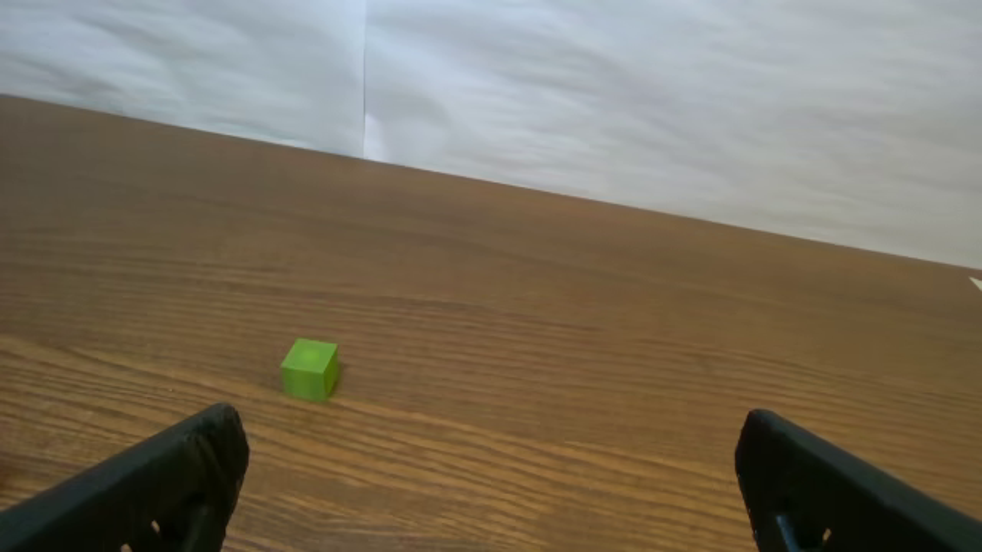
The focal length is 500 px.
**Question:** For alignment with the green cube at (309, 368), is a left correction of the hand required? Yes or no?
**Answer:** Yes

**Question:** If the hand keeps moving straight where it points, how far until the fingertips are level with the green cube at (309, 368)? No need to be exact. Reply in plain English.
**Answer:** Close to 7 inches.

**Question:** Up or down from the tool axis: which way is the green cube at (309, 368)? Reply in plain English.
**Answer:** Shift down.

